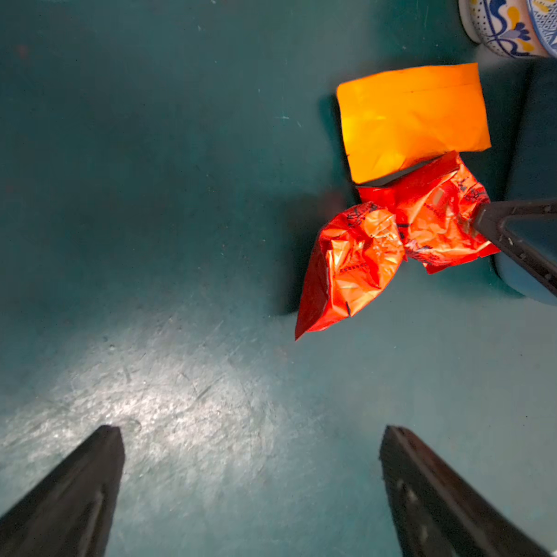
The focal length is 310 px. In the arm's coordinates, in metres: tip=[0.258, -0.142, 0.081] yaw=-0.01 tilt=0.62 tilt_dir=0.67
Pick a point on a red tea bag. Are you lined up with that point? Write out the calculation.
Red tea bag: at (435, 216)
Going straight down, the gripper lands at: (185, 365)
Gap right in the picture ≈ 0.137 m
Gap up in the picture ≈ 0.072 m
Picture right, in the arm's axes = (cos(yaw), sin(yaw)) = (cos(-0.01), sin(-0.01)) = (1.000, -0.010)
Picture up, in the arm's axes = (-sin(yaw), cos(yaw)) = (0.010, 1.000)
Move = gap right × picture right + gap up × picture up = 0.137 × (1.000, -0.010) + 0.072 × (0.010, 1.000) = (0.138, 0.071) m
New position = tip + move = (0.258, -0.142) + (0.138, 0.071) = (0.396, -0.071) m
Distance to move = √(0.138² + 0.071²) = 0.155 m
Lined up (within 0.02 m)? 0.155 ≥ 0.02, so no
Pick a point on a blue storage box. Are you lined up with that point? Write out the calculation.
Blue storage box: at (554, 145)
Going straight down, the gripper lands at: (185, 365)
Gap right in the picture ≈ 0.292 m
Gap up in the picture ≈ 0.130 m
Picture right, in the arm's axes = (cos(yaw), sin(yaw)) = (cos(-0.01), sin(-0.01)) = (1.000, -0.010)
Picture up, in the arm's axes = (-sin(yaw), cos(yaw)) = (0.010, 1.000)
Move = gap right × picture right + gap up × picture up = 0.292 × (1.000, -0.010) + 0.130 × (0.010, 1.000) = (0.293, 0.127) m
New position = tip + move = (0.258, -0.142) + (0.293, 0.127) = (0.551, -0.015) m
Distance to move = √(0.293² + 0.127²) = 0.319 m
Lined up (within 0.02 m)? 0.319 ≥ 0.02, so no
